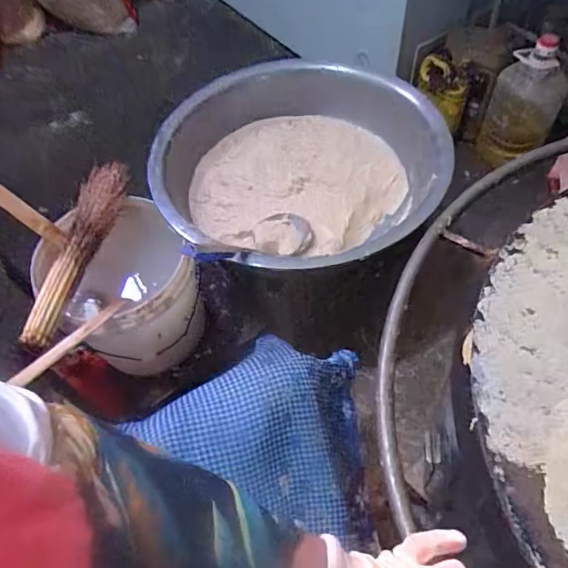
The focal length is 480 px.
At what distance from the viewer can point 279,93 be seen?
108.1 centimetres

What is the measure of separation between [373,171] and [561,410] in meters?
0.678

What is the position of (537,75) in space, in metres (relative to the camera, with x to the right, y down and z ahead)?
(0.604, -0.496, 1.146)

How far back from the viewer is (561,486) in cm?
40.8

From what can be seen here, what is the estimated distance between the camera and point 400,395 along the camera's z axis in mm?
1025

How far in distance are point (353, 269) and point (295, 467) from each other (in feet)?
1.628

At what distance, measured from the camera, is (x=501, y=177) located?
620 millimetres

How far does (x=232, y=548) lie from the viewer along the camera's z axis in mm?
359

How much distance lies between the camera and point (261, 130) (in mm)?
1092

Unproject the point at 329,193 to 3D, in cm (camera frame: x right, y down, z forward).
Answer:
(9.4, -18.7, 99.3)

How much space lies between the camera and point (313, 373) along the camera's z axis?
0.582 m

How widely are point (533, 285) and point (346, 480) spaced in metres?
0.368

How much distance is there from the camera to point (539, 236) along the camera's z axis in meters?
0.540

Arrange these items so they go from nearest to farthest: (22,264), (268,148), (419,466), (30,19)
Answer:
(419,466)
(22,264)
(268,148)
(30,19)

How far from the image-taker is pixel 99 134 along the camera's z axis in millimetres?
1899

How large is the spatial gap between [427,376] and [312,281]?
321mm

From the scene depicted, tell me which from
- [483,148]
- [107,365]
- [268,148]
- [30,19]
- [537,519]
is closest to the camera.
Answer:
[537,519]

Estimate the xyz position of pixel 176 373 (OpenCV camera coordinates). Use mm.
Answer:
(-219, 180, 973)

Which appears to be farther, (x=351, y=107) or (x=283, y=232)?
(x=351, y=107)

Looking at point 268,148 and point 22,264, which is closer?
point 22,264

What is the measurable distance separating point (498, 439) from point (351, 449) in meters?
0.294

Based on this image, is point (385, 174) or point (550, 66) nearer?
point (385, 174)

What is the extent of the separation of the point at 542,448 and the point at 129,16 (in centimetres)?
259.6
